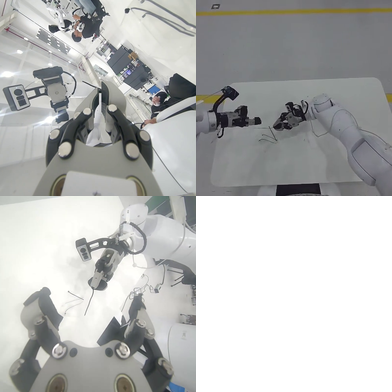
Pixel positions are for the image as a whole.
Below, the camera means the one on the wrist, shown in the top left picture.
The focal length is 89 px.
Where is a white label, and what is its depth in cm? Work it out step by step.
Location: (99, 185)
Endpoints: (63, 184), (135, 184)
Size in the image = 135 - 63 = 72 px
Real size: about 3.6 cm
Distance = focal length * real size / size in the image = 89 * 3.6 / 72 = 4.5 cm
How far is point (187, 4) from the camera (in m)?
0.093
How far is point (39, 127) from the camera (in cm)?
397.4
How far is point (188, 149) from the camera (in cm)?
26.8
